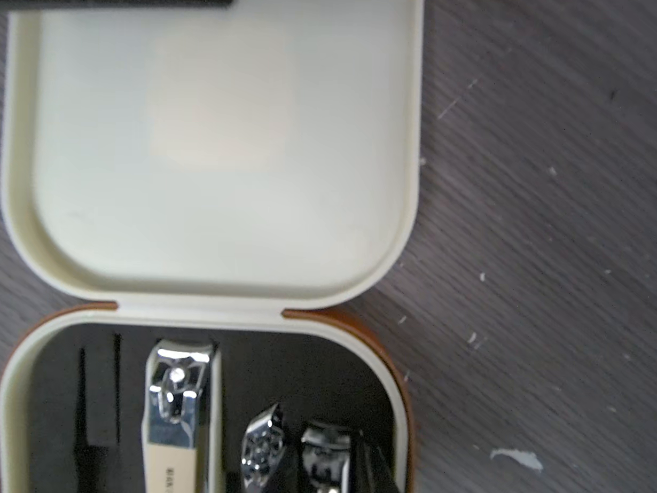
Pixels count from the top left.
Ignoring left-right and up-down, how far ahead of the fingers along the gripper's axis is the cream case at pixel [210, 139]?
Approximately 3.9 centimeters.
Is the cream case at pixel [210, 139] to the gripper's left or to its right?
Left, no doubt.
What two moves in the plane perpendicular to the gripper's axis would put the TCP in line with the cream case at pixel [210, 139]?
You'd move 3.7 centimeters left and 7.0 centimeters up.
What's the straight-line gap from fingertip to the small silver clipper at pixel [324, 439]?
I estimate 1.1 centimeters.
